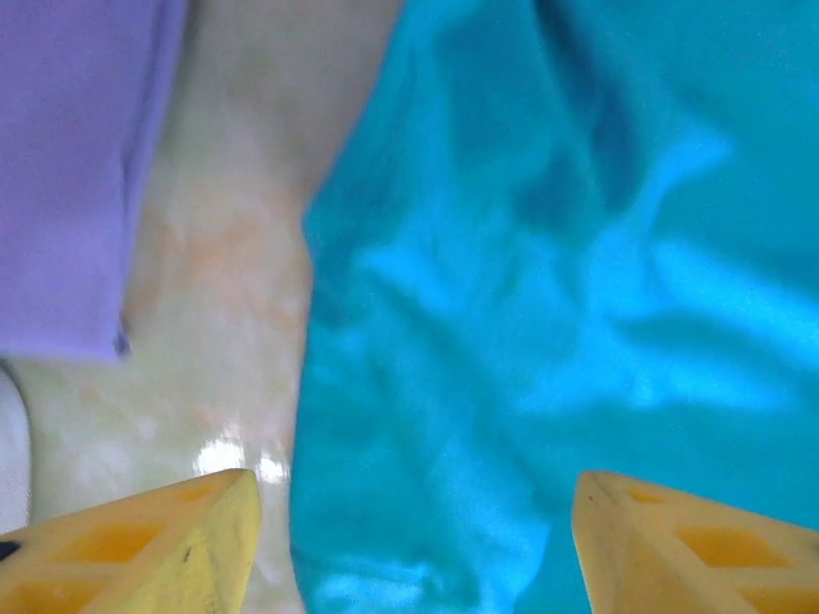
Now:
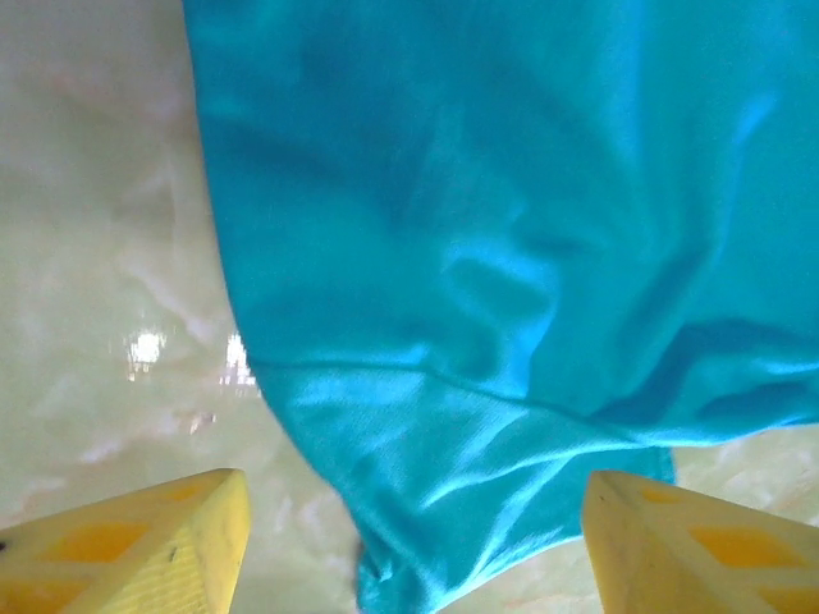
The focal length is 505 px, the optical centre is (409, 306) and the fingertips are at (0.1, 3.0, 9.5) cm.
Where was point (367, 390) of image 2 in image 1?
[376, 593]
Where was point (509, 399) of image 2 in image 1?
out of view
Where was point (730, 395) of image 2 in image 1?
out of view
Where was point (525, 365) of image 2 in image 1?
[508, 604]
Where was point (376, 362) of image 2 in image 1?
[388, 572]
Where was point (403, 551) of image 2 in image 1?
out of view
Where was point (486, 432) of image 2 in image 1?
out of view
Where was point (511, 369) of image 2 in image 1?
[490, 605]
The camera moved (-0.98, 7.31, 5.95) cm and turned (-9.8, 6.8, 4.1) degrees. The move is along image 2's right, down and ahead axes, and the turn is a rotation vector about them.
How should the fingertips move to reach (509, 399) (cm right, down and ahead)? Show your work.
In image 1: out of view, so can't triangulate
Estimated depth ≈ 17.7 cm
Right of the camera = (x - centre x) * depth / focal length = (509 - 409) * 17.7 / 505 = 3.5 cm
Down from the camera = (y - centre y) * depth / focal length = (399 - 306) * 17.7 / 505 = 3.3 cm
From the fingertips = (right, down, depth) - fingertips = (3.5, 3.3, 17.7) - (0.1, 3.0, 9.5) = (3.4, 0.3, 8.2) cm
Between the fingers? no
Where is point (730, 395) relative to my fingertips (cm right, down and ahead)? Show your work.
In image 1: out of view, so can't triangulate
Estimated depth ≈ 19.7 cm
Right of the camera ≈ 12.7 cm
Down from the camera ≈ 3.5 cm
From the fingertips = (right, down, depth) - fingertips = (12.7, 3.5, 19.7) - (0.1, 3.0, 9.5) = (12.6, 0.5, 10.2) cm
Between the fingers? no
